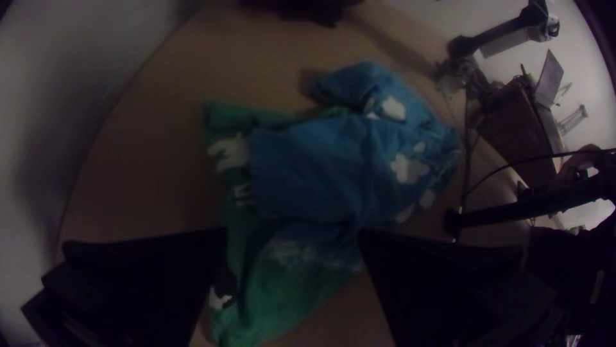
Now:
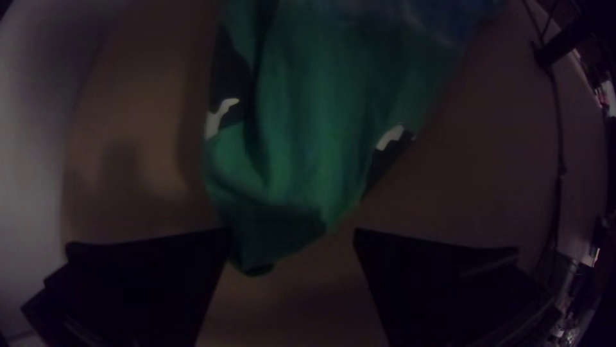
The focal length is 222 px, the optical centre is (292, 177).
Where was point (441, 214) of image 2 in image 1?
[326, 334]
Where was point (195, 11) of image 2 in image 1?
[189, 164]
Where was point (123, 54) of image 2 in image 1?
[123, 165]
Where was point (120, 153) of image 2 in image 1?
hidden
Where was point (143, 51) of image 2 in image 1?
[144, 180]
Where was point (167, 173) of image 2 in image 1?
hidden
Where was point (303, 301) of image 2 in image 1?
out of view
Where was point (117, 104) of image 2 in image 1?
[123, 218]
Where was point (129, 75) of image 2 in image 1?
[133, 197]
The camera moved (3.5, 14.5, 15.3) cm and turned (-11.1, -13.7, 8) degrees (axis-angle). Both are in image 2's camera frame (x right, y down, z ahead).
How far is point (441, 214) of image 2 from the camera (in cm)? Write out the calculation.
In image 1: (326, 334)
Lens distortion: too large to triangulate
Estimated depth ≈ 14.6 cm
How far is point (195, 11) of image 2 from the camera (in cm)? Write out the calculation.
In image 1: (189, 164)
Lens distortion: too large to triangulate
Estimated depth ≈ 20.8 cm
